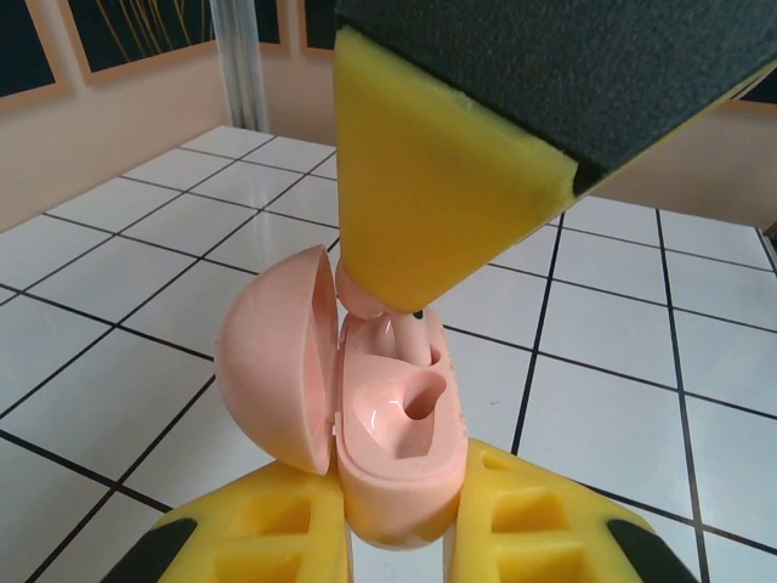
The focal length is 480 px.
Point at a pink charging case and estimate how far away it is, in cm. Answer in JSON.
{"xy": [293, 385], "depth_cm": 6.5}
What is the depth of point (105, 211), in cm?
49.4
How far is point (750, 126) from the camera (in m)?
0.53
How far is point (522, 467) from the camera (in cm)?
7.6
